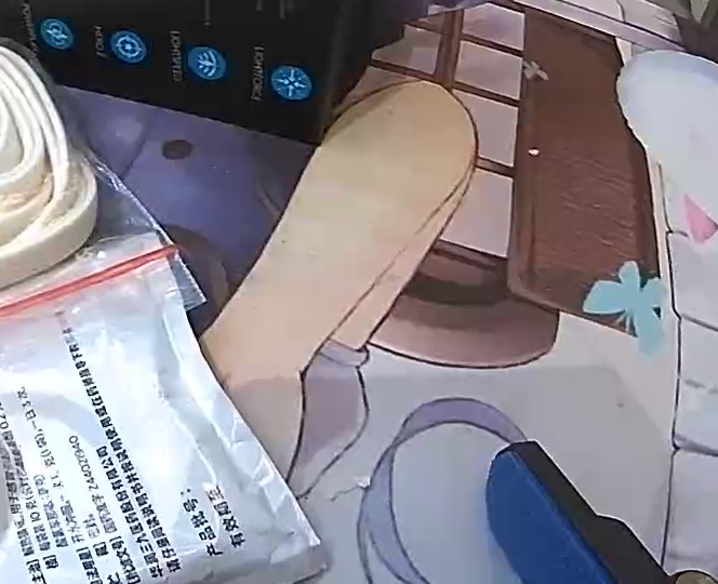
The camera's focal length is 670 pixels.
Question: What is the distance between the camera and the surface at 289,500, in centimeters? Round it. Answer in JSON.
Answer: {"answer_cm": 11}

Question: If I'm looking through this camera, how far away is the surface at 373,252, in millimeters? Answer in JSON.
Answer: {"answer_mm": 153}

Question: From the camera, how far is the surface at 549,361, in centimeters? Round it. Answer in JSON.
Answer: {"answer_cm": 14}

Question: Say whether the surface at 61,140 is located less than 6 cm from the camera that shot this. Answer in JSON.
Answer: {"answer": false}

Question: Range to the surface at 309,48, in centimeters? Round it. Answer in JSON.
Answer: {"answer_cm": 14}

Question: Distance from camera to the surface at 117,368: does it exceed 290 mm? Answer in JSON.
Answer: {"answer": false}

